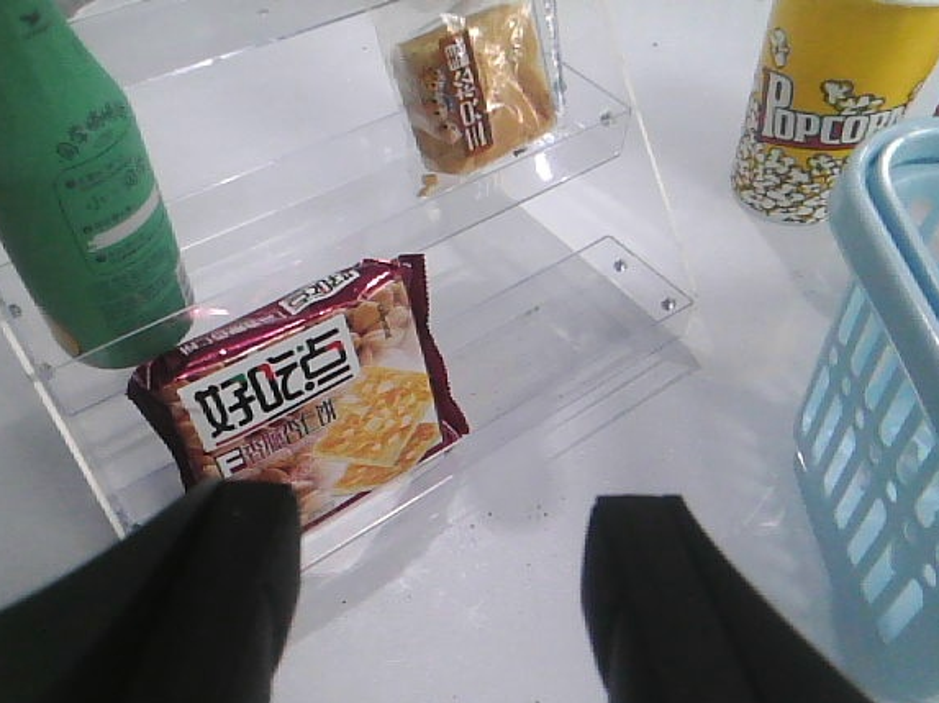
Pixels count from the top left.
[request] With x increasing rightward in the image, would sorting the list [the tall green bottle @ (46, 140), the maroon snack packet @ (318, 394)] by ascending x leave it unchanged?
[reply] yes
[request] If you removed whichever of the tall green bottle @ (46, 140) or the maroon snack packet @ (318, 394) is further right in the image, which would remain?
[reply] the tall green bottle
